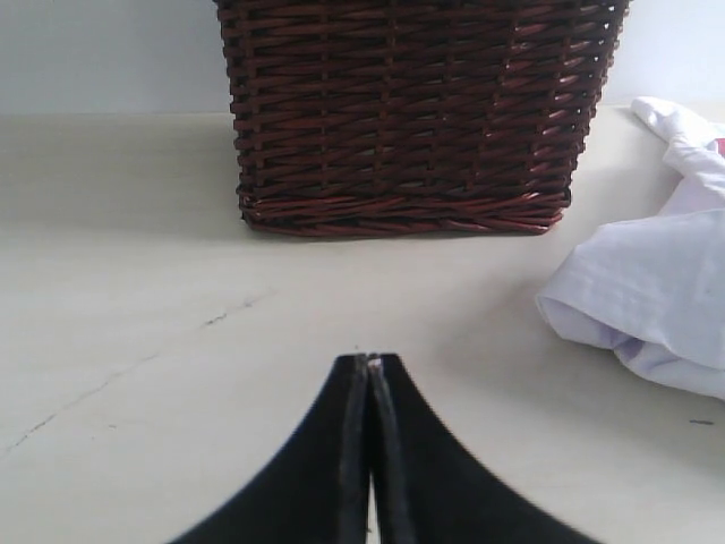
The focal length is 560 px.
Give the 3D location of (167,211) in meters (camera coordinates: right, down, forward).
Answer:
(-0.165, -0.030, 0.477)

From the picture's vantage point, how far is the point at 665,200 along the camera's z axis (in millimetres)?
545

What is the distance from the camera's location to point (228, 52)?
371 millimetres

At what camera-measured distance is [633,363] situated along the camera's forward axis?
329 mm

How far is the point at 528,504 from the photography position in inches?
2.59

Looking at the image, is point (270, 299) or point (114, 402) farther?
point (270, 299)

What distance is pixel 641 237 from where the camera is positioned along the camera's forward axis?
323 mm

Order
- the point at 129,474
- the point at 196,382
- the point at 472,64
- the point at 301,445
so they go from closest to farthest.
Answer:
1. the point at 301,445
2. the point at 129,474
3. the point at 196,382
4. the point at 472,64

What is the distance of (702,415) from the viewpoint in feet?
1.086

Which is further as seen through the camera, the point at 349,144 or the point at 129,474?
the point at 349,144

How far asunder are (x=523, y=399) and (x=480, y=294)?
96mm

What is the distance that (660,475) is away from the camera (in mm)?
297

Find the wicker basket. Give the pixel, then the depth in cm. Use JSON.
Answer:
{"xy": [407, 113], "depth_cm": 40.0}

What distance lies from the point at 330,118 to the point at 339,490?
0.349m

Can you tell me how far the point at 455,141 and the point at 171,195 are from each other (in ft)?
0.835

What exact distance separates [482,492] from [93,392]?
30.6 centimetres

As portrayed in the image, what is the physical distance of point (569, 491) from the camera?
286 millimetres

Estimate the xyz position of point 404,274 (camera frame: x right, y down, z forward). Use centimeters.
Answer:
(3.4, 2.1, 42.5)
